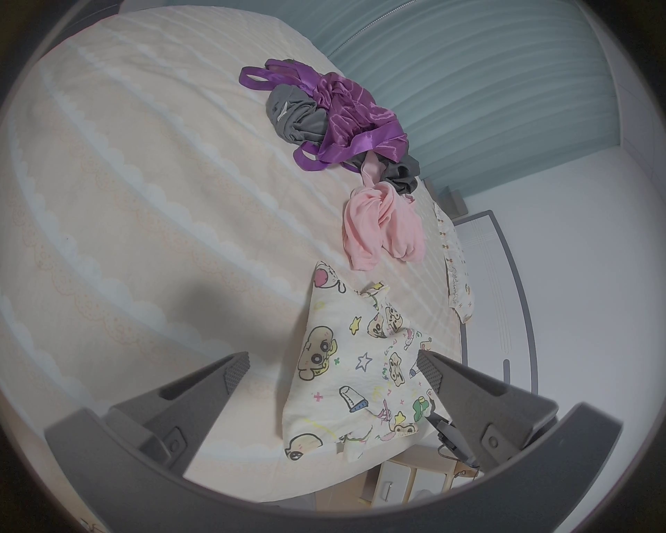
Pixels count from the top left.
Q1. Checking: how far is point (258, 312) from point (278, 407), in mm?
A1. 90

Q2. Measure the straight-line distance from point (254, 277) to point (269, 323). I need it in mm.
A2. 44

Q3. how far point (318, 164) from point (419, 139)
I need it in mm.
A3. 1416

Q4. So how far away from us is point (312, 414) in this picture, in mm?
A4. 121

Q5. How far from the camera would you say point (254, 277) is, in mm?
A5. 156

